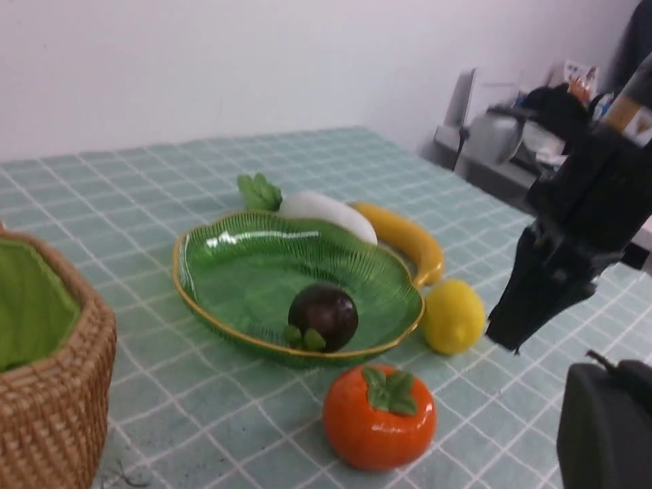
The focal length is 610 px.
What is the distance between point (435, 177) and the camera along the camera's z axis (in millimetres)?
1001

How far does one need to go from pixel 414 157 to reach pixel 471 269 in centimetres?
36.8

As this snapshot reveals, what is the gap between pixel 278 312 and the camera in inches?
23.32

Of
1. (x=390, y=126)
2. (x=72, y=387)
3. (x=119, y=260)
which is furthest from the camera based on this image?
(x=390, y=126)

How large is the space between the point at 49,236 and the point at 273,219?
218mm

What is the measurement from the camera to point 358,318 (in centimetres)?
61.1

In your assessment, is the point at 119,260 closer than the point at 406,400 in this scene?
No

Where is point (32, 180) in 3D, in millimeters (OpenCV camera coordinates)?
(-324, -70, 709)

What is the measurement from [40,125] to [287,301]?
15.24 inches

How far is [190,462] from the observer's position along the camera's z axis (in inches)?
16.95

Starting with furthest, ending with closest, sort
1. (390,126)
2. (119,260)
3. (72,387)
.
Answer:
(390,126)
(119,260)
(72,387)

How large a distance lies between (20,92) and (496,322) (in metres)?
0.60

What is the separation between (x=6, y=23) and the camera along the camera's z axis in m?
0.68

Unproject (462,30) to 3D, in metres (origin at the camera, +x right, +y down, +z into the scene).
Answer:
(0.274, -0.431, 1.227)

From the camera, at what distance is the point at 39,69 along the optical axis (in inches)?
28.49

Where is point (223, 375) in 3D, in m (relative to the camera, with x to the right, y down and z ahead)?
(-0.082, 0.106, 0.499)

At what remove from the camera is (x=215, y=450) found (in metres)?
0.44

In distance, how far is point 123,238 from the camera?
2.116ft

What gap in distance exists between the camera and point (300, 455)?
1.465ft

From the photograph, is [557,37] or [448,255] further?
[557,37]

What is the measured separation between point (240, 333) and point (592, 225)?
0.28 metres

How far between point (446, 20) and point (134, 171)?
0.70m

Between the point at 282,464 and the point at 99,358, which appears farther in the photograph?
the point at 282,464
